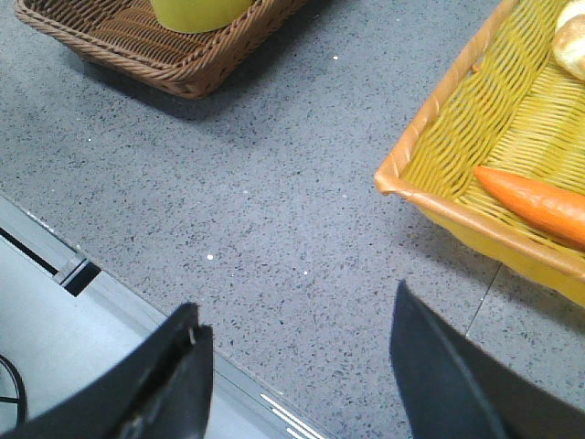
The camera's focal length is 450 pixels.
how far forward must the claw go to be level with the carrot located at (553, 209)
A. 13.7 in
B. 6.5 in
B
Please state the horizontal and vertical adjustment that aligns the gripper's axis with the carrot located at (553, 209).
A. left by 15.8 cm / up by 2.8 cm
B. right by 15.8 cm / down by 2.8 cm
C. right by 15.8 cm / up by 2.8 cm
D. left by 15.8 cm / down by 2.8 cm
B
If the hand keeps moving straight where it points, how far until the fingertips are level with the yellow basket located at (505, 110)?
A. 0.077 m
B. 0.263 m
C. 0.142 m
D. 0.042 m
B
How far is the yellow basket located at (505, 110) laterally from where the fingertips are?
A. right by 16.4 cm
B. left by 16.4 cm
A
